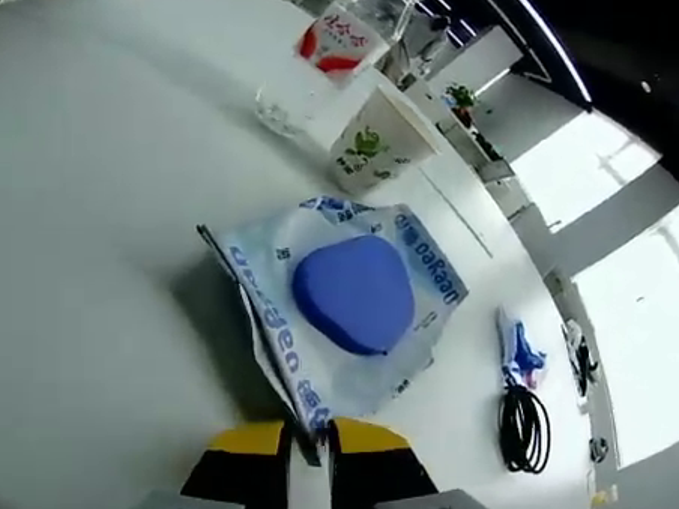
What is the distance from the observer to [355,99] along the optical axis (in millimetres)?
458

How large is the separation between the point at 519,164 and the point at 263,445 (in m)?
4.973

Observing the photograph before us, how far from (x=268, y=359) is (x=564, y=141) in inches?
196.24

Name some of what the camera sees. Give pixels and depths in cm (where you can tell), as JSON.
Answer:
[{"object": "clear glass", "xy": [286, 104]}, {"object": "round white table", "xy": [15, 224]}, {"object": "blue packet", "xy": [516, 344], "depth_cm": 34.4}, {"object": "water bottle", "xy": [346, 36]}, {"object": "paper cup", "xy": [373, 144], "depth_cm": 22.8}, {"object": "cable coil", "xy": [520, 427]}]

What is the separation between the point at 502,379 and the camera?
0.318m

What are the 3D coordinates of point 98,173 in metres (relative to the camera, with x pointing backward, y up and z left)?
(-0.115, 0.042, 0.113)

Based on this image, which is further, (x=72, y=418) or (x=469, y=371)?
(x=469, y=371)

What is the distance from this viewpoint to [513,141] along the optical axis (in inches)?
169.48

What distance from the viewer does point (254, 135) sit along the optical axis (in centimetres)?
21.7

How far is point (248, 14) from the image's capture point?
411mm

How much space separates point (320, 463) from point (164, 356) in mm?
77

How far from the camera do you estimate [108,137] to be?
128mm

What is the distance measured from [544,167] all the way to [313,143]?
14.773 ft

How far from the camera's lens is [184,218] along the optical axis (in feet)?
0.459

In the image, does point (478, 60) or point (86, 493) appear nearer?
point (86, 493)

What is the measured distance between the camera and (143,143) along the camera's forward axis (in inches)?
5.63

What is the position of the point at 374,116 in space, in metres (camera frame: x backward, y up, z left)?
(-0.219, 0.103, -0.028)

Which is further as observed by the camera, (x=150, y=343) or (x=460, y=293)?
(x=460, y=293)
